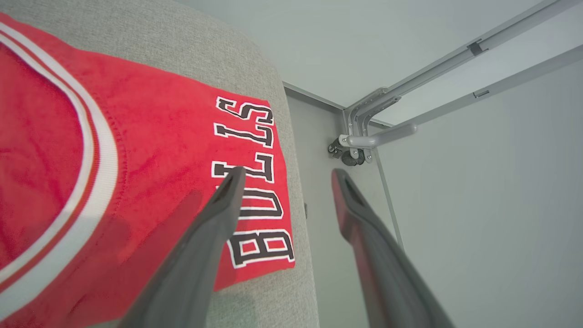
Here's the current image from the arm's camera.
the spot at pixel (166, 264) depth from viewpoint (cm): 6.1
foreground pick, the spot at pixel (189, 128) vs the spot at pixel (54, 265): spot at pixel (54, 265)
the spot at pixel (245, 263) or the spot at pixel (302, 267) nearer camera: spot at pixel (245, 263)
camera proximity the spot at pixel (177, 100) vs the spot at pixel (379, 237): spot at pixel (379, 237)
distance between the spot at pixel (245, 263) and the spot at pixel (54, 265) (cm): 9.9
